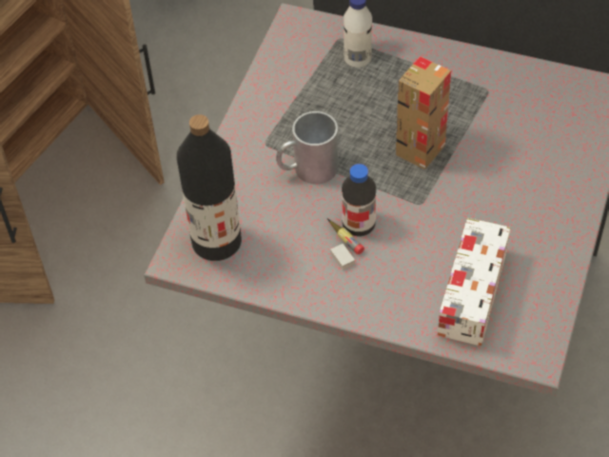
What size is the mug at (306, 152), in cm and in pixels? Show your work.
Actual size ≈ 12.5 cm
Edges: (306, 112), (306, 182)
Apparent size = 182 - 112 = 70 px
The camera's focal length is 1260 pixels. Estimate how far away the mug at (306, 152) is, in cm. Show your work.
Depth = focal length × actual size / apparent size = 1260 × 12.5 / 70 = 225.0 cm
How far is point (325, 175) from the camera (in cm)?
226.1
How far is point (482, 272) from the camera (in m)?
2.064
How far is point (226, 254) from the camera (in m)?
2.175
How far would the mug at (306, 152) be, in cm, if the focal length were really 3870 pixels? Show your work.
Depth = focal length × actual size / apparent size = 3870 × 12.5 / 70 = 691.1 cm
